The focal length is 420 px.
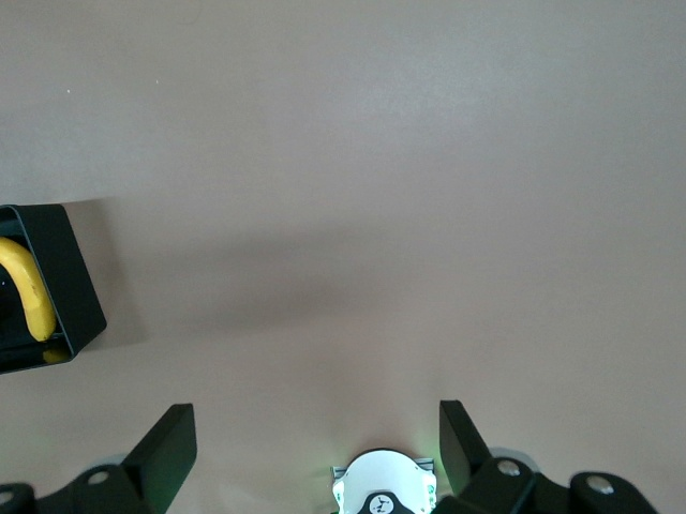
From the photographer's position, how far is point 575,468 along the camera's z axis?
72.6cm

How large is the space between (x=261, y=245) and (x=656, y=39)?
627 millimetres

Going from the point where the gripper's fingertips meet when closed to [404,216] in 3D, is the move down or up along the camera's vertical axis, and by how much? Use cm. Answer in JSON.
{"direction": "up", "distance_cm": 12.4}

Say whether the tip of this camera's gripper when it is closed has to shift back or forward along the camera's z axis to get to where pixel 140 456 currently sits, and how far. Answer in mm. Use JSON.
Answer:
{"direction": "back", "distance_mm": 50}

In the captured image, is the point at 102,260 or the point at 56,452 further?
the point at 56,452

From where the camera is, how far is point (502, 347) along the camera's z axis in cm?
67.8

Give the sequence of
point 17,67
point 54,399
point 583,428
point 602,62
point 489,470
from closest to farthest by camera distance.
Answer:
point 489,470 → point 602,62 → point 17,67 → point 583,428 → point 54,399

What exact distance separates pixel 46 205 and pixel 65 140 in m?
0.104

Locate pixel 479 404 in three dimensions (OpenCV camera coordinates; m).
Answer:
(0.229, 0.249, 0.706)

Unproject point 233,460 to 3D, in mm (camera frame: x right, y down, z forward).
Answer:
(-208, 375, 763)

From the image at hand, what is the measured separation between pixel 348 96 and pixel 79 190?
1.465ft

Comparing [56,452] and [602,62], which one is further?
[56,452]

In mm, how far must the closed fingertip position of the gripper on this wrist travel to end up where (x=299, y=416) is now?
612

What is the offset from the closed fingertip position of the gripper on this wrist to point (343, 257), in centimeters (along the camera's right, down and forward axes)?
(0.7, -6.2, 49.2)

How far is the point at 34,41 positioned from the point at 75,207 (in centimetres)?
24.2

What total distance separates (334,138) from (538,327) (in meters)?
0.439

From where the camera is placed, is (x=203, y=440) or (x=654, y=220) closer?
(x=654, y=220)

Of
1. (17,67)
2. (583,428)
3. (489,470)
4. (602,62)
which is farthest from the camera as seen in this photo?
(583,428)

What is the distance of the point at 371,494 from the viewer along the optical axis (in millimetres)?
669

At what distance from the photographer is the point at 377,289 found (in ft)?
2.184

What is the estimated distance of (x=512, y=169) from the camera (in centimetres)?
60.8

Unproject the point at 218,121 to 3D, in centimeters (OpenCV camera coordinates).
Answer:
(-19.0, -20.4, 61.4)

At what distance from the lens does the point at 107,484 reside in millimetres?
100

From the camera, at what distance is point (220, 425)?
745 millimetres

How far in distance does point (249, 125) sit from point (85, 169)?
27.2 centimetres

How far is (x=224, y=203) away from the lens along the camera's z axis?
644 millimetres

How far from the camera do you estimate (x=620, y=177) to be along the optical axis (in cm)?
60.2
